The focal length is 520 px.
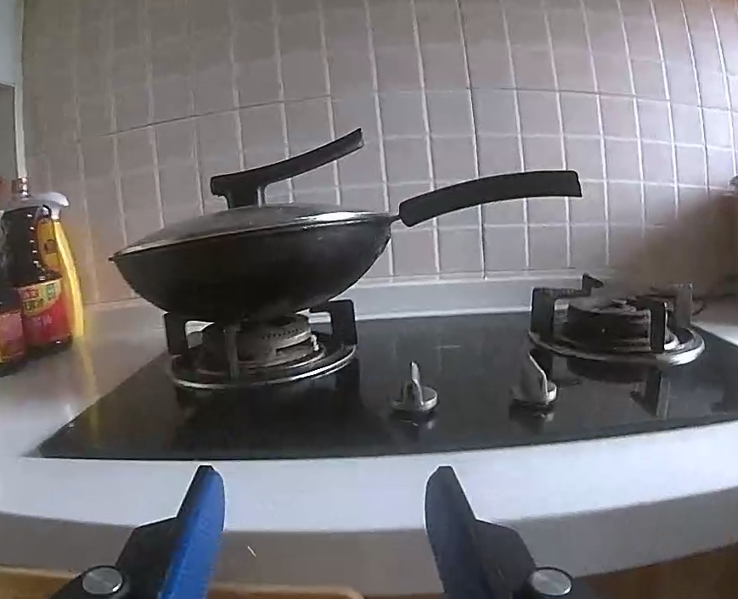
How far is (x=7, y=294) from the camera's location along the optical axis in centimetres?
63.5

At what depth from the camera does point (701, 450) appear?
0.311m

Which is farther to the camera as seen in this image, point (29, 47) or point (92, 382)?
point (29, 47)

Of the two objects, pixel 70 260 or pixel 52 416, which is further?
pixel 70 260

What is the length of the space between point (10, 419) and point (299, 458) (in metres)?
0.344

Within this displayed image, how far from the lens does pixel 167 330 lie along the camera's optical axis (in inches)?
23.53

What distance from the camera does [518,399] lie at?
1.392ft

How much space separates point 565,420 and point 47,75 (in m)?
0.999

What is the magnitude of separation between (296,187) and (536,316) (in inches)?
17.31

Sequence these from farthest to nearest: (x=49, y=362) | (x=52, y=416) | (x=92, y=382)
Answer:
(x=49, y=362) → (x=92, y=382) → (x=52, y=416)

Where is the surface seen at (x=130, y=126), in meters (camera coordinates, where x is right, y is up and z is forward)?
(-0.405, 0.311, 0.808)

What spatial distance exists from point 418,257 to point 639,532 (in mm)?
623

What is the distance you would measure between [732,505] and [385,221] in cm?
39.5

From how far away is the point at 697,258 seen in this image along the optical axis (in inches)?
32.89

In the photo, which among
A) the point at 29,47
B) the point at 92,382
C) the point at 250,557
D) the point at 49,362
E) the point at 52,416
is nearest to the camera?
the point at 250,557

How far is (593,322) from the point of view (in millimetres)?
550

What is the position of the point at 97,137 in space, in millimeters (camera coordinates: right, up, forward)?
(-473, 302, 810)

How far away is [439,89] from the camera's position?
0.800m

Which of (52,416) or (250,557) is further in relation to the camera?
(52,416)

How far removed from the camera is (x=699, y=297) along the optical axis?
2.558ft

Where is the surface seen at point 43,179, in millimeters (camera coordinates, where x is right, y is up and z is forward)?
(-595, 241, 820)

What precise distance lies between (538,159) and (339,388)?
0.550 meters

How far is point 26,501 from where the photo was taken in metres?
0.290
